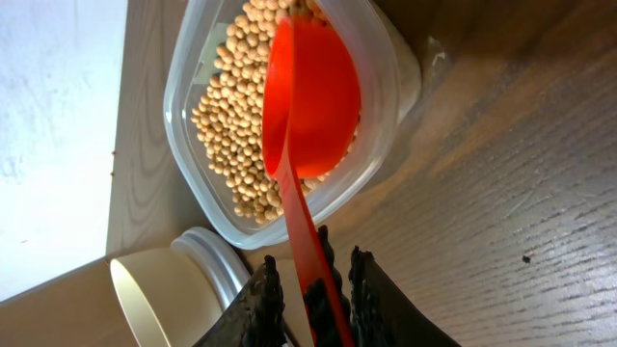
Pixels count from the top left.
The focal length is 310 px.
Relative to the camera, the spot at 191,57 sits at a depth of 17.5 centimetres.
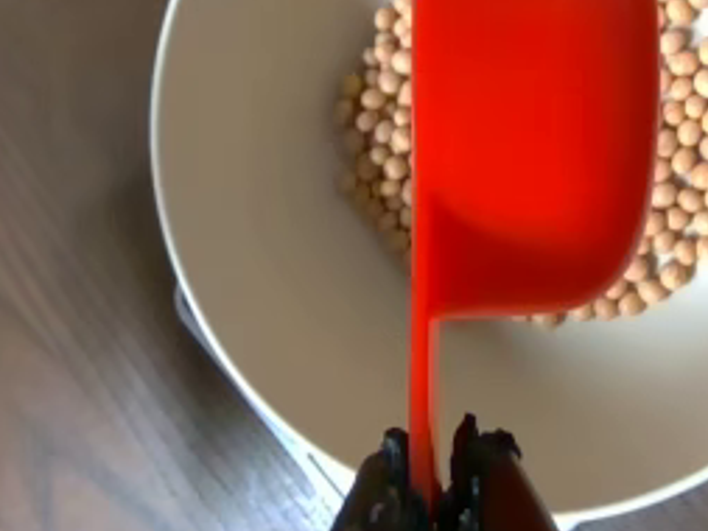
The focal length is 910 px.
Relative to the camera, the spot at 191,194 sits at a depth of 22.9 centimetres.
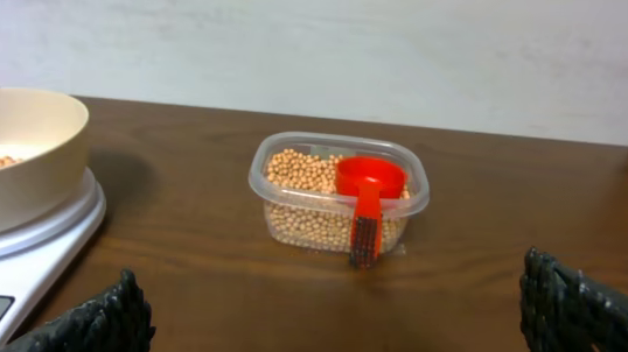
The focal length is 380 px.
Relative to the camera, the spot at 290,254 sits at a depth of 34.9 centimetres.
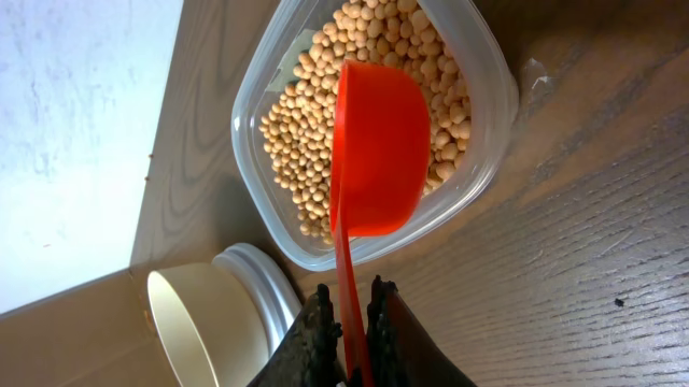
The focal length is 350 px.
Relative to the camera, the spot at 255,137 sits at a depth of 22.1 centimetres.
